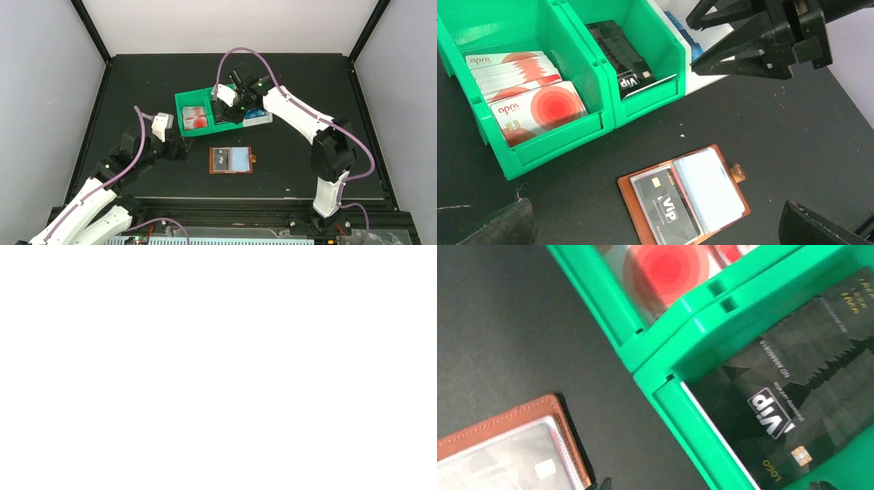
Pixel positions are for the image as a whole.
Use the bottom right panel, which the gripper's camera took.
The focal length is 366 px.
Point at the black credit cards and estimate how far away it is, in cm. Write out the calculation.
Location: (824, 382)
Edge pixels: (777, 324), (855, 437)
Apparent size = sqrt((855 - 777)^2 + (437 - 324)^2) = 137 px
Physical size ≈ 8.5 cm
Depth = focal length * physical size / apparent size = 366 * 8.5 / 137 = 22.7 cm
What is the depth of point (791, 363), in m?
0.23
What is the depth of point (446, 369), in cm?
23.3
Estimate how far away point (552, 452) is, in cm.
22.4
